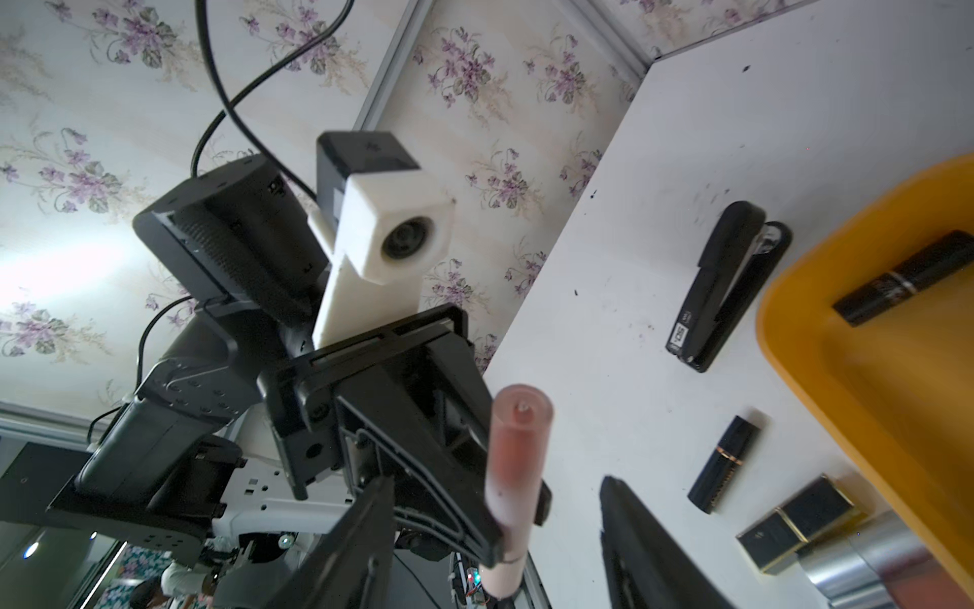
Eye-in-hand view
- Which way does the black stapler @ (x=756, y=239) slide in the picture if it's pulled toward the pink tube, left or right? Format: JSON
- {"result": "left"}
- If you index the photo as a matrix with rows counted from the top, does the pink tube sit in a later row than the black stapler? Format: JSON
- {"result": "yes"}
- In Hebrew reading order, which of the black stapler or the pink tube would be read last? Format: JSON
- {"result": "the pink tube"}
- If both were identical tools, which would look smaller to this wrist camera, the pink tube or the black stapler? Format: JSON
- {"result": "the black stapler"}
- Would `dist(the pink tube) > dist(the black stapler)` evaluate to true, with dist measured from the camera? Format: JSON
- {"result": "no"}
